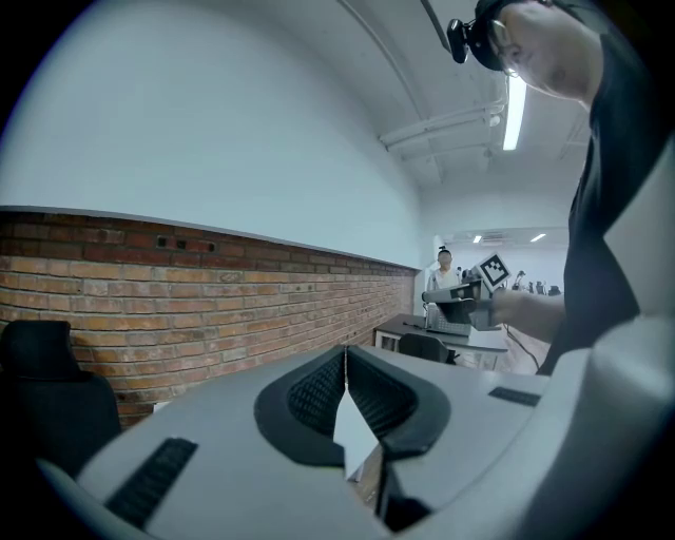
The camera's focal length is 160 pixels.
**Question:** What's the distance from my viewpoint to the spot at x=369, y=280?
**Answer:** 4.9 ft

**Question:** What distance is the spot at x=252, y=256 from the camera at?
**Answer:** 2.2 ft

**Question:** Report the depth value at the spot at x=368, y=236.
**Answer:** 4.0 ft

**Question:** I need the actual distance from the spot at x=450, y=154 to the spot at x=368, y=236, not the on-screen one.
**Answer:** 8.0 ft

**Question:** Distance from camera: which is greater, the spot at x=367, y=283 or the spot at x=282, y=126?
**Answer:** The spot at x=367, y=283

